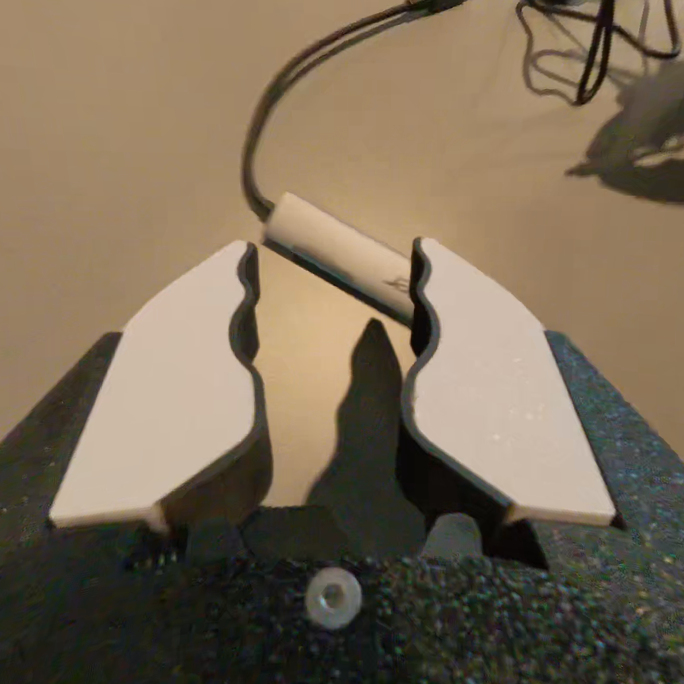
1. So how far away from us is the beige counter at column 26, row 92 in this picture in centimeters?
18.3 cm.
2. Is the gap between the camera and the surface at column 641, row 605 smaller than 7.4 cm?
Yes.
3. In this picture, how far from the camera is the small white hub at column 339, row 248 in centimeters?
17.6 cm.
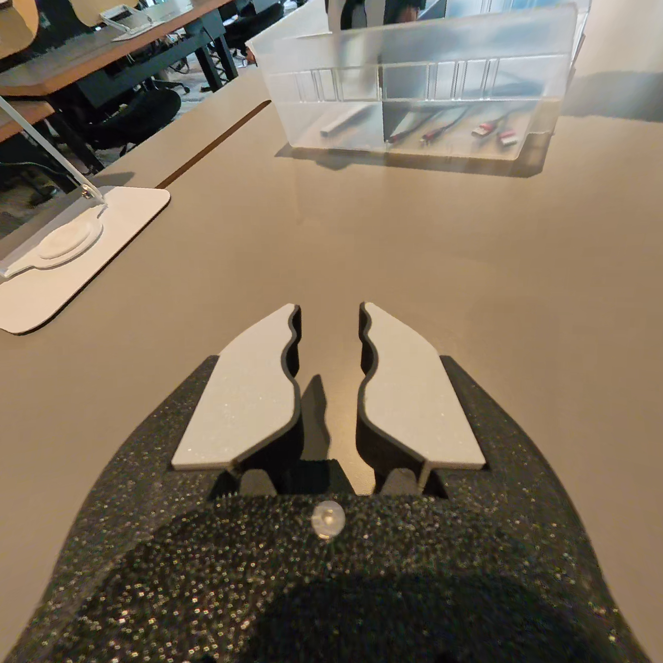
4. So how far away from us is the table at column 466, row 251 in this picture in centimeters?
21.7 cm.
5. Is the gap between the camera and the surface at column 635, row 249 smaller than 10 cm?
No.
6. In this picture, how far from the camera is the surface at column 131, row 446 in centimeters?
6.5 cm.
